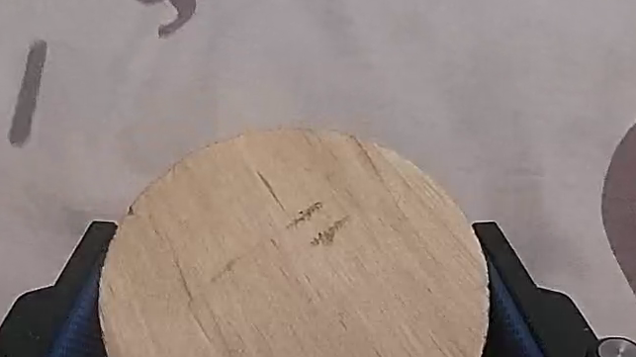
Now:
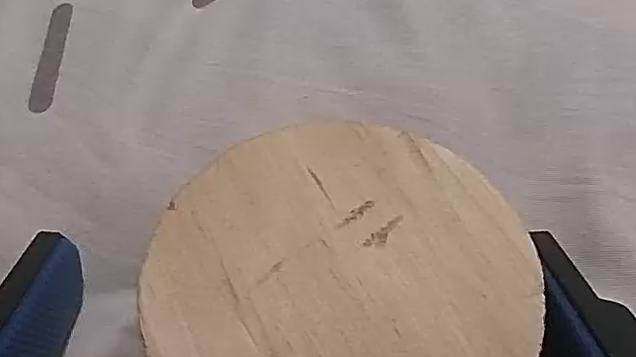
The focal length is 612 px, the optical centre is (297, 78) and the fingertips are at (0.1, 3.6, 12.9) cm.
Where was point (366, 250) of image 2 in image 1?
[315, 248]
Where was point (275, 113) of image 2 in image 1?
[234, 130]
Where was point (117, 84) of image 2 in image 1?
[89, 114]
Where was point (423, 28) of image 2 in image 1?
[376, 38]
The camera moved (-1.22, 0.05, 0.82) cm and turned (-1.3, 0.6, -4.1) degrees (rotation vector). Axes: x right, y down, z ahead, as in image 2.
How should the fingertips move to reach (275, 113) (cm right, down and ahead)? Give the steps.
Match in image 1: (234, 130)
Lens distortion: small
Corrected for the turn = (234, 130) rotated by (1.3, -0.6, 4.1) degrees = (225, 111)
Disparity in x = 225 - 275 = -50 px
Pixels from centre = 225 - 297 = -72 px
Depth = (focal length × move right - pixels from centre × move ahead) / disparity = (612 × (-1.22) - (-72) × 0.82) / (-50) = (-746.64 - (-59.04)) / (-50) = -687.6 / (-50) = 13.8 cm
Right of the camera = (x - centre x) × depth / focal length = (275 - 297) × 13.8 / 612 = -0.5 cm
Down from the camera = (y - centre y) × depth / focal length = (113 - 78) × 13.8 / 612 = 0.8 cm
From the fingertips = (right, down, depth) - fingertips = (-0.5, 0.8, 13.8) - (0.1, 3.6, 12.9) = (-0.6, -2.8, 0.9) cm
Would closing now pinch that exact spot? no
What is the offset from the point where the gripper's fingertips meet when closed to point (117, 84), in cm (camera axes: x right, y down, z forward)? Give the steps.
Match in image 1: (89, 114)
Lens distortion: too large to triangulate
Depth by eye ≈ 14.1 cm
Right of the camera ≈ -4.3 cm
Down from the camera ≈ 0.1 cm
From the fingertips = (right, down, depth) - fingertips = (-4.3, 0.1, 14.1) - (0.1, 3.6, 12.9) = (-4.4, -3.5, 1.2) cm
Would closing now pinch that exact spot? no
